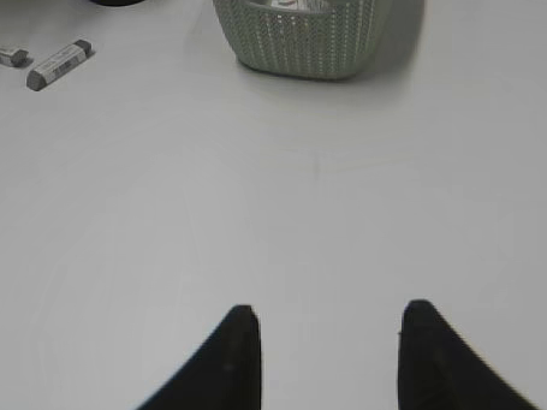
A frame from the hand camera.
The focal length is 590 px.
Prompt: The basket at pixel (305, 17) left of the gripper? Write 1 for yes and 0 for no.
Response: 1

